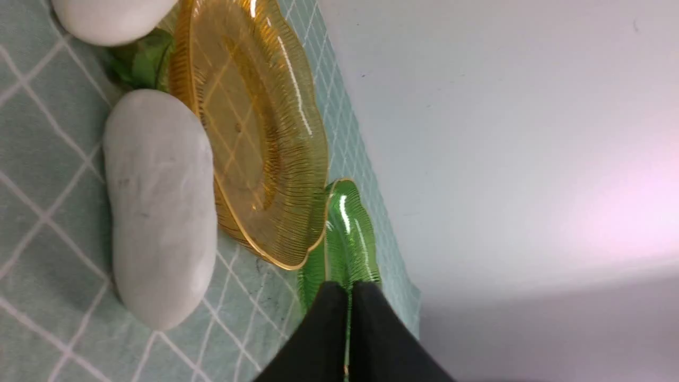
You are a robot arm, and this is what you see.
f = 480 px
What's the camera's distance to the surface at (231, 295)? 354 mm
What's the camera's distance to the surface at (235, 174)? 380 mm
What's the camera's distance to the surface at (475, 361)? 1306 mm
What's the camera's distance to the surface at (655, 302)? 1037 mm
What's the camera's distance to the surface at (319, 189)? 472 mm
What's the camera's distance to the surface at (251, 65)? 430 mm
